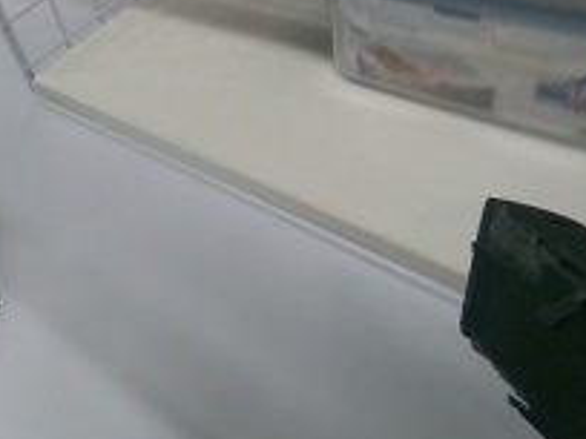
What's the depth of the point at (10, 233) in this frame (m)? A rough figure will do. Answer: 0.25 m
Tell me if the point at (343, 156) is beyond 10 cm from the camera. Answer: yes
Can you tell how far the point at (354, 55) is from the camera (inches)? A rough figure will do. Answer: 10 in
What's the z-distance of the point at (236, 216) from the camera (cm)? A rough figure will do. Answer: 24 cm
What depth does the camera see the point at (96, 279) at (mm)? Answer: 225 mm
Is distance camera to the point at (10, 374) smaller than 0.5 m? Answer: yes
